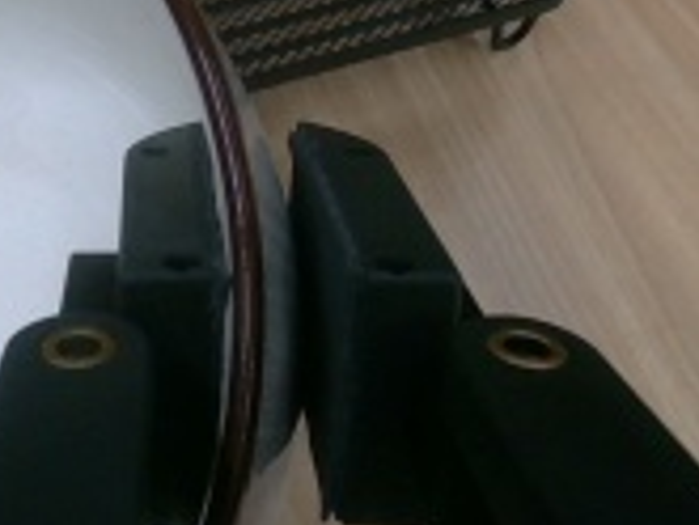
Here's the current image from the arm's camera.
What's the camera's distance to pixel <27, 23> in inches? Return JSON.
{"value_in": 5.6}
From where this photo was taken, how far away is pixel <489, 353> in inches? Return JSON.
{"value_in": 3.0}
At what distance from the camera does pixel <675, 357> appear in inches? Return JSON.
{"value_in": 9.3}
